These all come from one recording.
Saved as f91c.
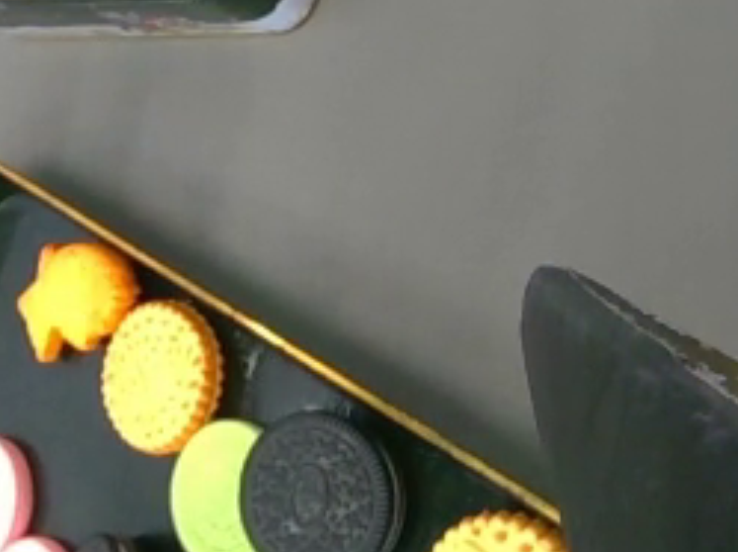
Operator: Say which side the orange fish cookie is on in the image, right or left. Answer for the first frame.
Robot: Left.
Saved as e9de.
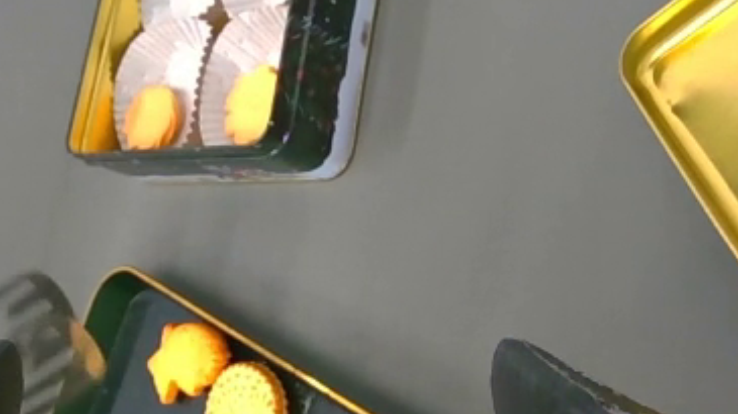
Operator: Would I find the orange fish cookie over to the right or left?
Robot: Left.
